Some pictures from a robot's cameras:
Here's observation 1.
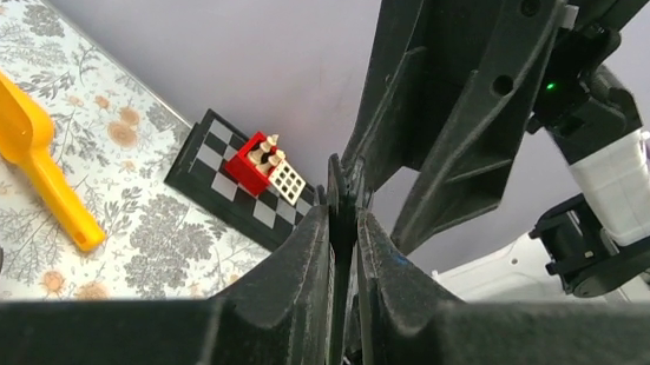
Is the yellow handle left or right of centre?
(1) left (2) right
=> 1
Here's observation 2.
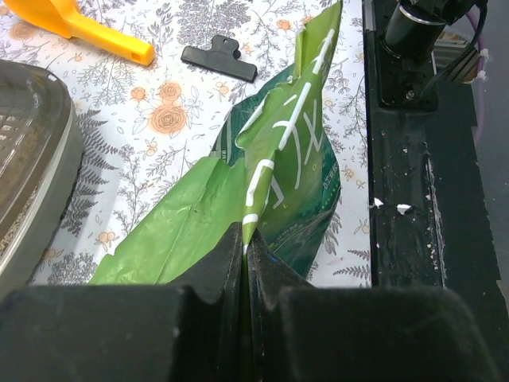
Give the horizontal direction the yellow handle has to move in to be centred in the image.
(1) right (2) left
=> 1
